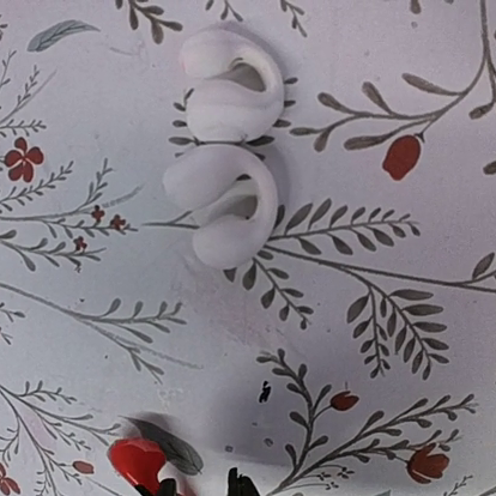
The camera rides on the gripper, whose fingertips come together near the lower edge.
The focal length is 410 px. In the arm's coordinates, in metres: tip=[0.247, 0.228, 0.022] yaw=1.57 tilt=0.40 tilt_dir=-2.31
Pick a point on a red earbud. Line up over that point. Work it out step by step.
Red earbud: at (138, 458)
Where the gripper would land: (220, 460)
Offset right in the picture ≈ -0.022 m
Offset up in the picture ≈ 0.001 m
Picture right, in the arm's axes = (cos(yaw), sin(yaw)) = (cos(1.57), sin(1.57)) = (0.001, 1.000)
Picture up, in the arm's axes = (-sin(yaw), cos(yaw)) = (-1.000, 0.001)
Move = offset right × picture right + offset up × picture up = -0.022 × (0.001, 1.000) + 0.001 × (-1.000, 0.001) = (-0.001, -0.022) m
Goal = tip + move = (0.247, 0.228) + (-0.001, -0.022) = (0.246, 0.206) m
Length of the move = √((-0.001)² + (-0.022)²) = 0.022 m
Lined up to begin with (within 0.02 m)? 0.022 ≥ 0.02, so no
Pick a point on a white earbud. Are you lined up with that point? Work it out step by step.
White earbud: at (201, 179)
Where the gripper would land: (220, 460)
Offset right in the picture ≈ 0.000 m
Offset up in the picture ≈ 0.075 m
Picture right, in the arm's axes = (cos(yaw), sin(yaw)) = (cos(1.57), sin(1.57)) = (0.001, 1.000)
Picture up, in the arm's axes = (-sin(yaw), cos(yaw)) = (-1.000, 0.001)
Move = offset right × picture right + offset up × picture up = 0.000 × (0.001, 1.000) + 0.075 × (-1.000, 0.001) = (-0.075, 0.000) m
Goal = tip + move = (0.247, 0.228) + (-0.075, 0.000) = (0.172, 0.228) m
Length of the move = √((-0.075)² + 0.000²) = 0.075 m
Lined up (within 0.02 m)? 0.075 ≥ 0.02, so no
